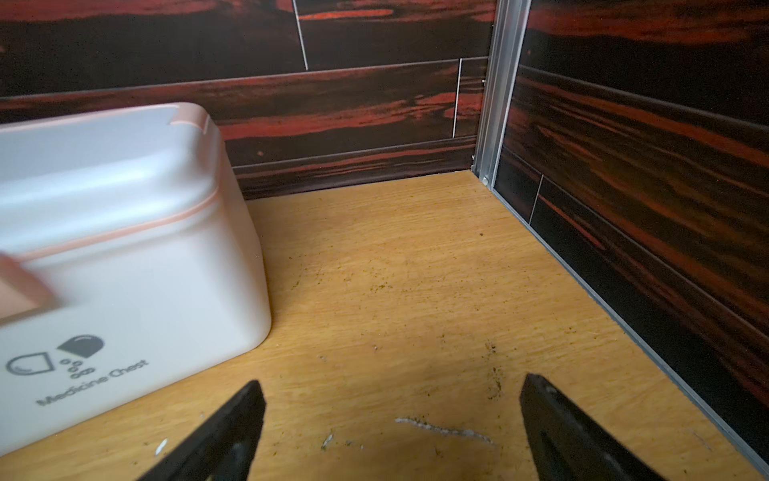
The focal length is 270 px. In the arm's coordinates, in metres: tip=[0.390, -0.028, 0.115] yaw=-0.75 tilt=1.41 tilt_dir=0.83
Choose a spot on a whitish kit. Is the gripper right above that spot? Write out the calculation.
Whitish kit: pixel (125, 250)
Where the gripper would land: below the picture
Gap right in the picture ≈ -0.140 m
Gap up in the picture ≈ 0.061 m
Picture right, in the arm's axes = (cos(yaw), sin(yaw)) = (cos(-0.75), sin(-0.75)) = (0.732, -0.682)
Picture up, in the arm's axes = (-sin(yaw), cos(yaw)) = (0.682, 0.732)
Move = gap right * picture right + gap up * picture up = -0.140 * (0.732, -0.682) + 0.061 * (0.682, 0.732) = (-0.061, 0.140) m
New position = tip + move = (0.390, -0.028) + (-0.061, 0.140) = (0.329, 0.112) m
Distance to move = sqrt((-0.061)^2 + 0.140^2) = 0.153 m
Lined up (within 0.02 m)? 0.153 >= 0.02, so no
